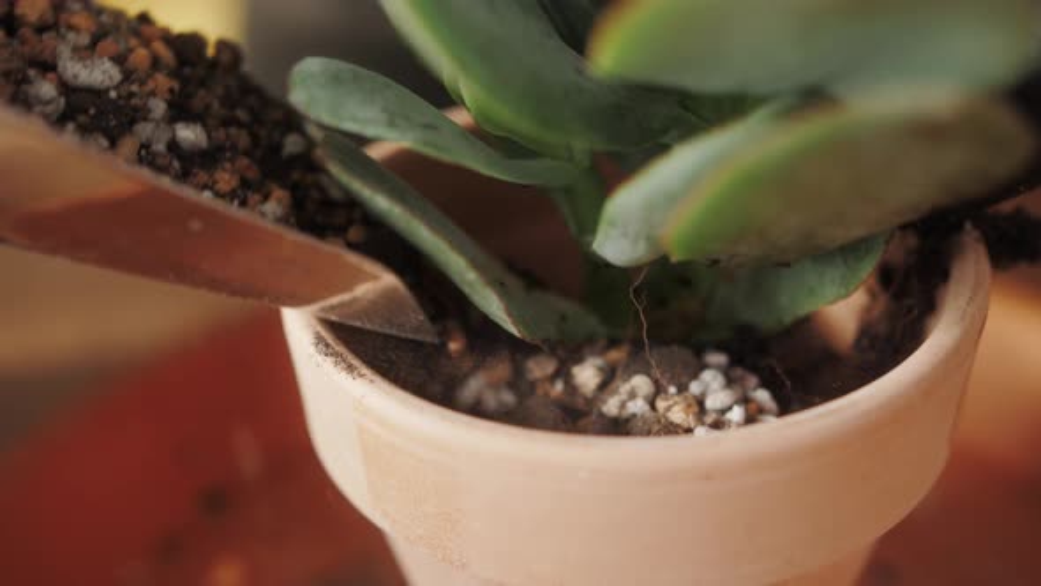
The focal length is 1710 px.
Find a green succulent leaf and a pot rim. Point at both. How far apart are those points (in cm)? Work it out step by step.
Green succulent leaf: at (406, 120), depth ≈ 21.6 cm
Pot rim: at (724, 443), depth ≈ 20.9 cm
Offset in the image plane ≈ 5.6 cm
Depth offset = 21.6 - 20.9 = 0.7 cm
Distance = sqrt(offset in the image plane^2 + depth offset^2) = sqrt(5.6^2 + 0.7^2) = 5.6 cm
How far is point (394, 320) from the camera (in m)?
0.242
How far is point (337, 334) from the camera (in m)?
0.239
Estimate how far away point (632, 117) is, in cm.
22.1
